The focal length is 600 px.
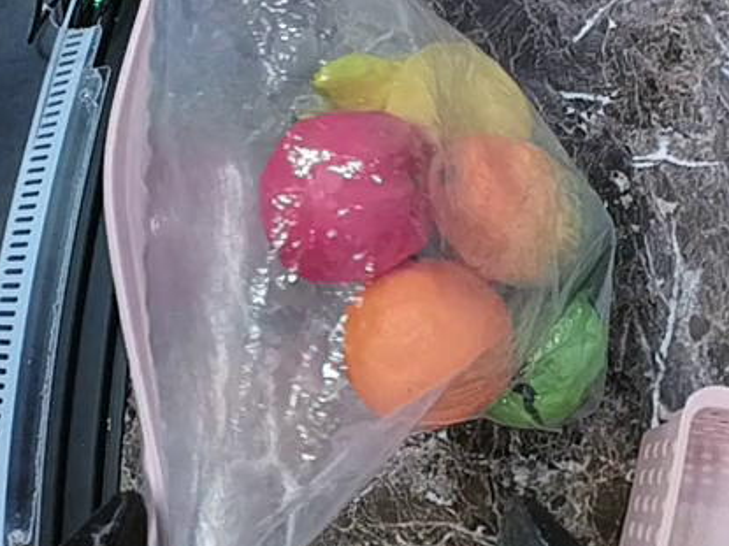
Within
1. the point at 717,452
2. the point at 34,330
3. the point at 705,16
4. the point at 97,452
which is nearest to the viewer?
the point at 717,452

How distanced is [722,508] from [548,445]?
12.1 cm

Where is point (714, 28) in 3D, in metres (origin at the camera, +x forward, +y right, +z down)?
(0.417, 0.297, -0.195)

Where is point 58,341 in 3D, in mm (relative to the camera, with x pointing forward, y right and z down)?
(380, -211, 51)

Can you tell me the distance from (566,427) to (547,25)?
11.77 inches

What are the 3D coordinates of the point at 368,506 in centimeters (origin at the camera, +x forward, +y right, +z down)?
(33.2, 0.3, 13.5)

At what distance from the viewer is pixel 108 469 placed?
350mm

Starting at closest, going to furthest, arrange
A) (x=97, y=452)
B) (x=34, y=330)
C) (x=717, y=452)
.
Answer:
1. (x=717, y=452)
2. (x=97, y=452)
3. (x=34, y=330)

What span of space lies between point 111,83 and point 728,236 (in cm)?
48.7

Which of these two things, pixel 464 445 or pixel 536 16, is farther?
pixel 536 16

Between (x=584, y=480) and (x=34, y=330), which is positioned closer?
(x=584, y=480)

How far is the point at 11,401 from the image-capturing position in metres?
0.366

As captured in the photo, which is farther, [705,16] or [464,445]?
[705,16]

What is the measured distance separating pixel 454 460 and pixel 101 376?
0.755 feet

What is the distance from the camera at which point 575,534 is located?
31.4cm

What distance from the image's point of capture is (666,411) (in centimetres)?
33.1

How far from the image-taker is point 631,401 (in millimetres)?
335

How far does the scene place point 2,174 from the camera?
1.414ft

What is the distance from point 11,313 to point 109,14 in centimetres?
28.3

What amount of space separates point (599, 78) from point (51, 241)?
1.401ft

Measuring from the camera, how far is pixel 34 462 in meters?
0.351

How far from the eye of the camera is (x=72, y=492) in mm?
343

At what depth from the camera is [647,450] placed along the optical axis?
0.996 feet
